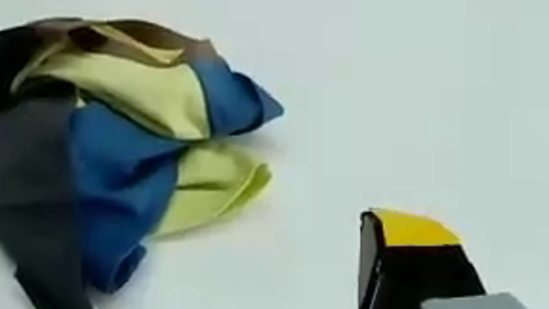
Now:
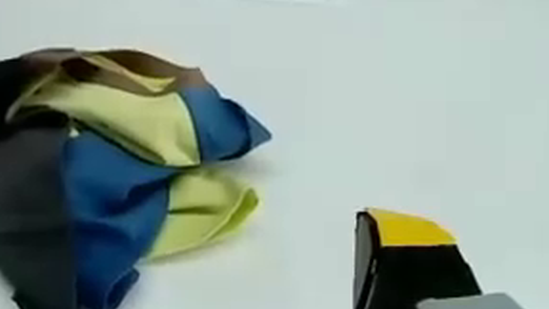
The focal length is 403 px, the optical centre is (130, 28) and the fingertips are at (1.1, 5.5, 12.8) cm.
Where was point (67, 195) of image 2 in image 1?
[73, 168]
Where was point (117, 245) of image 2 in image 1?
[123, 220]
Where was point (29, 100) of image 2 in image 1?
[35, 70]
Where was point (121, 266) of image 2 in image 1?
[127, 242]
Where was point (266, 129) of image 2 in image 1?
[279, 104]
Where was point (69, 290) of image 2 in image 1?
[74, 267]
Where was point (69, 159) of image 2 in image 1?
[75, 130]
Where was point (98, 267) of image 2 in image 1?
[104, 244]
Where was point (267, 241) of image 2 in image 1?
[277, 219]
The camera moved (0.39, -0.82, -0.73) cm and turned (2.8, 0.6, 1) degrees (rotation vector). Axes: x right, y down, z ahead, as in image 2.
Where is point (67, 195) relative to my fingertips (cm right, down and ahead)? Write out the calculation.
Same point in image 1: (73, 168)
Lens distortion: too large to triangulate
Depth: about 20.8 cm
Right of the camera: about -3.5 cm
Down from the camera: about 9.3 cm
Offset = (right, down, depth) - fingertips = (-3.5, 9.3, 20.8) - (1.1, 5.5, 12.8) = (-4.6, 3.8, 8.0) cm
Between the fingers? no
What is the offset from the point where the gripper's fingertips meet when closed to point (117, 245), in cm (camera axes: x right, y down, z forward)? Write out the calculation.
Same point in image 1: (123, 220)
Lens distortion: too large to triangulate
Depth: about 20.4 cm
Right of the camera: about -0.8 cm
Down from the camera: about 12.2 cm
Offset = (right, down, depth) - fingertips = (-0.8, 12.2, 20.4) - (1.1, 5.5, 12.8) = (-1.9, 6.7, 7.6) cm
Between the fingers? no
